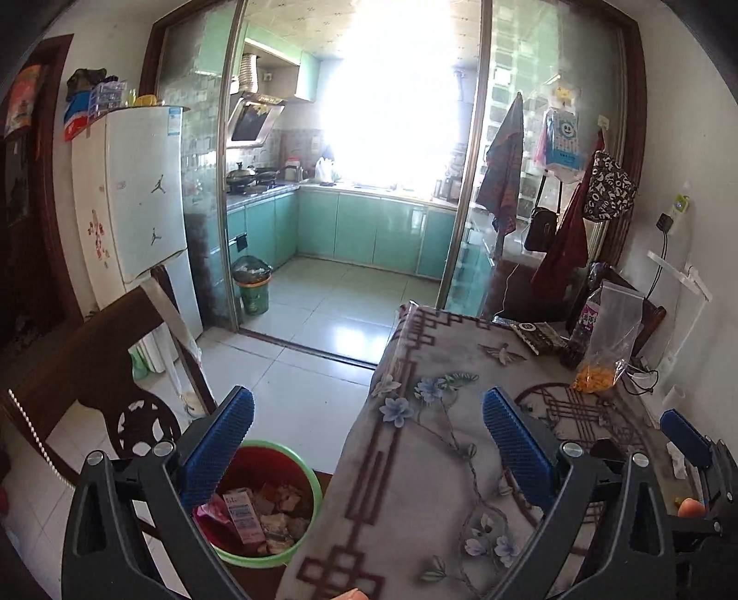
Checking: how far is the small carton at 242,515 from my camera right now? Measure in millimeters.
The camera is 387 millimeters from the small carton at 242,515.
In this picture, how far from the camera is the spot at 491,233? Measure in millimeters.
It's about 1081 millimeters away.
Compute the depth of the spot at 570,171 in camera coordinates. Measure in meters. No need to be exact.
Its depth is about 0.77 meters.
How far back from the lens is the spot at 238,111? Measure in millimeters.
It's about 1696 millimeters away.
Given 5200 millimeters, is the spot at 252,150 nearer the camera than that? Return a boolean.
true
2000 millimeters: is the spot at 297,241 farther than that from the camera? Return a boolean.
true
